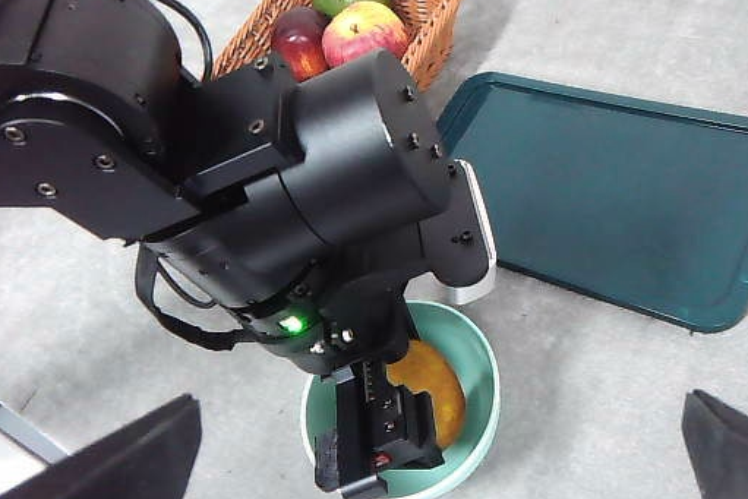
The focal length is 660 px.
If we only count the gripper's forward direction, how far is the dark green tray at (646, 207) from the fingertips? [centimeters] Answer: Still 33.1 centimeters.
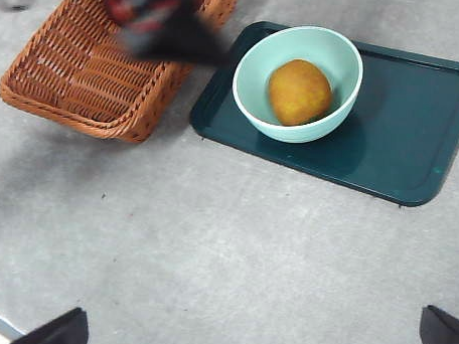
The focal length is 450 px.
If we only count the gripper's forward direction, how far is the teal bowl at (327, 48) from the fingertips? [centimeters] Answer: Still 36.6 centimeters.
